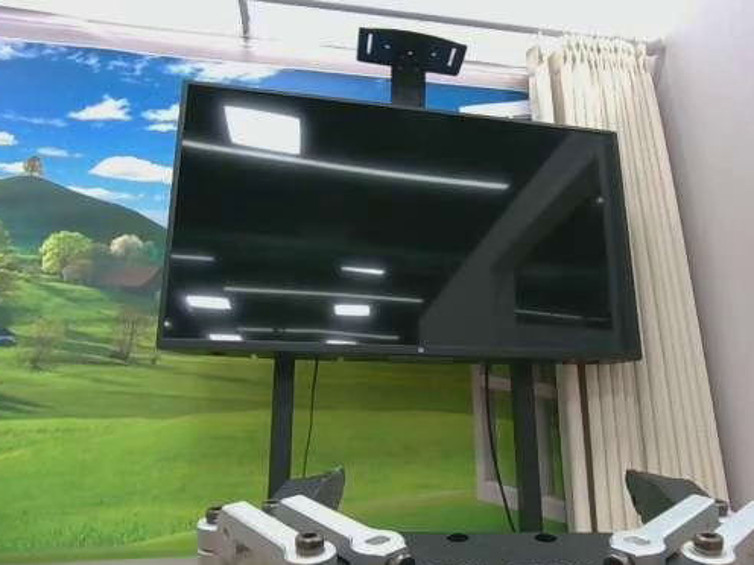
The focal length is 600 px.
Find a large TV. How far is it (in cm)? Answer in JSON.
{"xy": [341, 227], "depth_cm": 118.1}
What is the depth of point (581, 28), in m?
1.653
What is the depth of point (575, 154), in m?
1.353
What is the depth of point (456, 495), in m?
1.336
